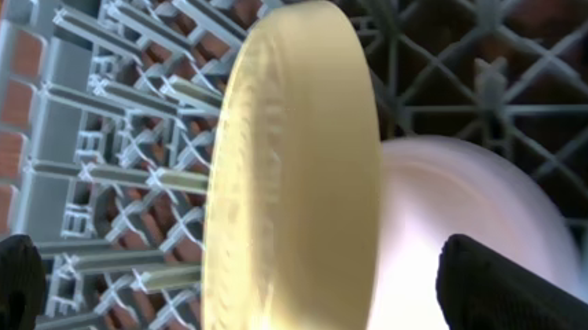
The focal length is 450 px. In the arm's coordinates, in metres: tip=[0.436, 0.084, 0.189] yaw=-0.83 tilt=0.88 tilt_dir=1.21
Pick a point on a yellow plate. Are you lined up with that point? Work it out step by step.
Yellow plate: pixel (291, 216)
Going straight down, the gripper lands at: (285, 256)
Offset right in the picture ≈ 0.002 m
Offset up in the picture ≈ 0.010 m
Picture right, in the arm's axes = (cos(yaw), sin(yaw)) = (cos(-0.83), sin(-0.83)) = (0.675, -0.738)
Picture up, in the arm's axes = (-sin(yaw), cos(yaw)) = (0.738, 0.675)
Move = offset right × picture right + offset up × picture up = 0.002 × (0.675, -0.738) + 0.010 × (0.738, 0.675) = (0.009, 0.005) m
Goal = tip + move = (0.436, 0.084) + (0.009, 0.005) = (0.445, 0.089) m
Length of the move = √(0.009² + 0.005²) = 0.010 m
Lined up (within 0.02 m)? 0.010 < 0.02, so yes
